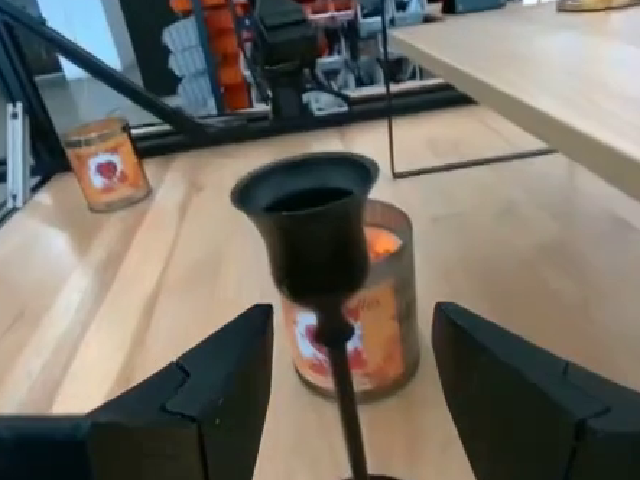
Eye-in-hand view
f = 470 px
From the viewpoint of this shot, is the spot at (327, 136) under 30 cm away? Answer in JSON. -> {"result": false}
